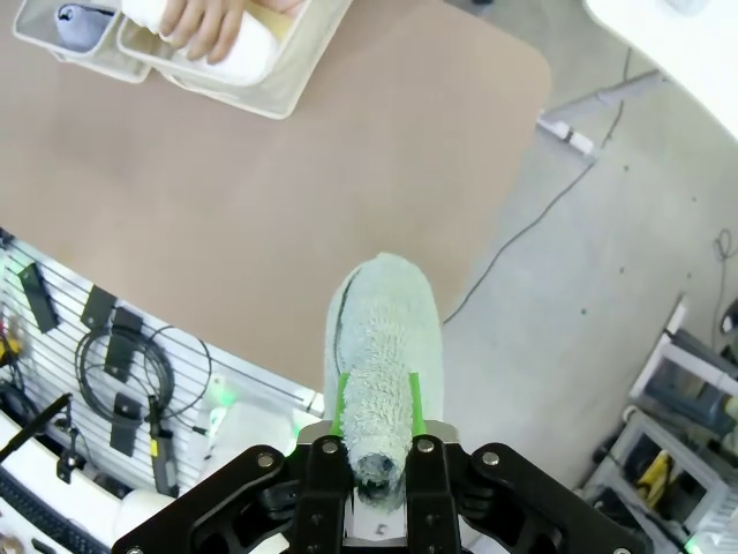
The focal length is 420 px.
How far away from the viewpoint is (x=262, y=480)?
9.4cm

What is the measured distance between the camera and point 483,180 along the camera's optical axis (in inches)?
21.50

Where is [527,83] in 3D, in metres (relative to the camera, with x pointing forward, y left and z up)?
(0.518, -0.223, 0.287)

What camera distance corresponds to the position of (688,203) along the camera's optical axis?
144.3 centimetres

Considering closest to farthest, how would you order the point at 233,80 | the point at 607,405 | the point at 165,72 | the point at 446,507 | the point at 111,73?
the point at 446,507 → the point at 233,80 → the point at 165,72 → the point at 111,73 → the point at 607,405

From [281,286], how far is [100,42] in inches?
16.20

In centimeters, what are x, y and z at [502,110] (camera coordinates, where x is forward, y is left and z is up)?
(52.6, -18.3, 24.4)

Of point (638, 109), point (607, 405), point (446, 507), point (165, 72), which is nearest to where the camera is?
point (446, 507)

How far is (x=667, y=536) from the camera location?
1.00m

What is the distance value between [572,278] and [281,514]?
1.62 m

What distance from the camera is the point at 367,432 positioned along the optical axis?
112 mm

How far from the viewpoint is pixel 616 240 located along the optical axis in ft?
4.83

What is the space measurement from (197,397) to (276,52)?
639 mm

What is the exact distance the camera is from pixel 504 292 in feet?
4.94

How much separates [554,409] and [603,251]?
68.7 centimetres

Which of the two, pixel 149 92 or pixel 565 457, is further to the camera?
pixel 565 457

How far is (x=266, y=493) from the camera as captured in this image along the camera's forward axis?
0.313ft

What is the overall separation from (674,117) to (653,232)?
21.01 inches

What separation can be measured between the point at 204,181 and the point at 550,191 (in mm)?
1282

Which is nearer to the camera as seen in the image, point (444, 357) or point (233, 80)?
point (233, 80)

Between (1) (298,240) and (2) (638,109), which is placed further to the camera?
(2) (638,109)

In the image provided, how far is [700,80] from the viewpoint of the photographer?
518 mm

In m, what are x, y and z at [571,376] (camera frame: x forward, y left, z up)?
(1.582, -0.837, -0.374)
